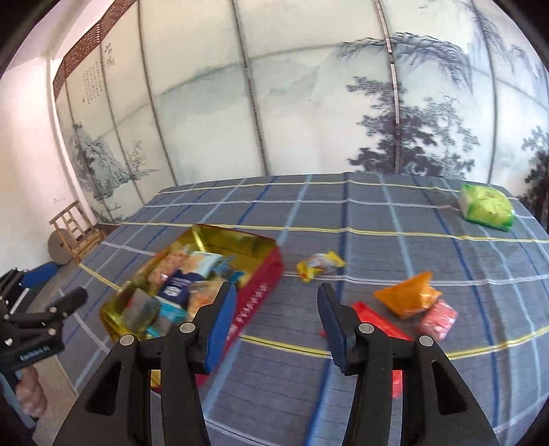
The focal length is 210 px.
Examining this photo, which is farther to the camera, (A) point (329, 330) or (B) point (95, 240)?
(B) point (95, 240)

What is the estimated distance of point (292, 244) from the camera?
35.0 cm

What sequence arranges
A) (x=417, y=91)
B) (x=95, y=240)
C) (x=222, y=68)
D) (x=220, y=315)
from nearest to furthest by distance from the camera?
(x=220, y=315), (x=417, y=91), (x=222, y=68), (x=95, y=240)

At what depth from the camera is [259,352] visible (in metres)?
0.203

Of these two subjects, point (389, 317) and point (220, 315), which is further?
point (389, 317)

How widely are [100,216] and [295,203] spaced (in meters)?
1.984

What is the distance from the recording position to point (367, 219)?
37.1cm

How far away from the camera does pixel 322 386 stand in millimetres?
159

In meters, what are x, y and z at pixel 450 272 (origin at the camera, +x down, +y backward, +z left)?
(0.059, -0.225, -0.255)

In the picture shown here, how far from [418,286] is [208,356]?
8.14 inches

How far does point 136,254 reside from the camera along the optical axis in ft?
1.331

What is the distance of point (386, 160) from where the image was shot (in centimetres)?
63.5

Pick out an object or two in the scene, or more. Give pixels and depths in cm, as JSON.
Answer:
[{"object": "small yellow wrapper", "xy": [320, 266], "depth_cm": 27.0}, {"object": "pinkish pack", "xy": [439, 317], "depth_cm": 15.9}, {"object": "orange pouch", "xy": [408, 295], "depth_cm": 18.4}]

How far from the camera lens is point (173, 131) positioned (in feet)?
2.644

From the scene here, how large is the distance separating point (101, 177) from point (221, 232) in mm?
1582

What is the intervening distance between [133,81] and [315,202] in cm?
110.4

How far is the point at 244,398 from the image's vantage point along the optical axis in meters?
0.159

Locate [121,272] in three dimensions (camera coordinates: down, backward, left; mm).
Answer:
(86, -357, 327)
